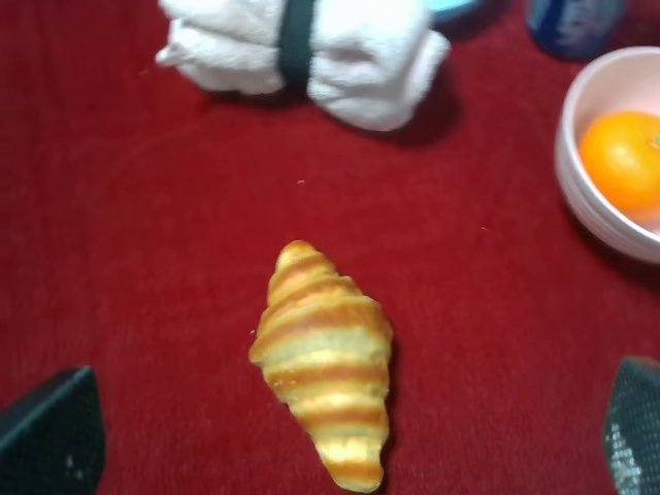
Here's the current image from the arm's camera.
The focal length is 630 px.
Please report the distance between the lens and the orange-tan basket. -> Not in view.
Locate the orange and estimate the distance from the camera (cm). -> (x=622, y=157), 41.7 cm
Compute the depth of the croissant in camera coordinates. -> Approx. 35.8 cm.
